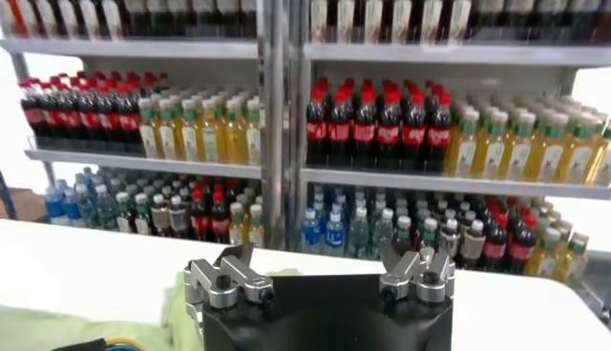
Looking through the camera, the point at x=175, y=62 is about 49.0 inches away.
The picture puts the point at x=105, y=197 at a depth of 44.5 inches.
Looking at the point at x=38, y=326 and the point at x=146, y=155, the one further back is the point at x=146, y=155.
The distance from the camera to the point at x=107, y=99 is 39.8 inches.
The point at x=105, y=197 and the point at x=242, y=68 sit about 27.2 inches from each other.
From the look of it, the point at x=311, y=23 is 33.8 inches from the camera.
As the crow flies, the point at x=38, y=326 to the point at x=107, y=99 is 34.1 inches.
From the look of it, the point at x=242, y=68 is 48.1 inches from the camera.
